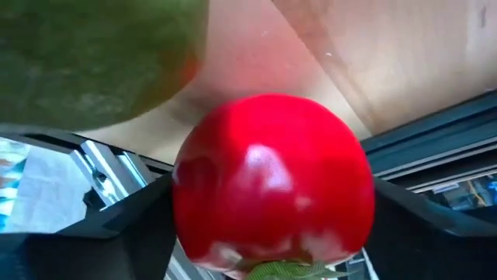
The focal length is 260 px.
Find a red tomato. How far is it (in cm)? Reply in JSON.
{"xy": [273, 190], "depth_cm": 6.9}
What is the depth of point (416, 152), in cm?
13.3
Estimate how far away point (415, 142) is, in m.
0.13
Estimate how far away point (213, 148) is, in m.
0.08
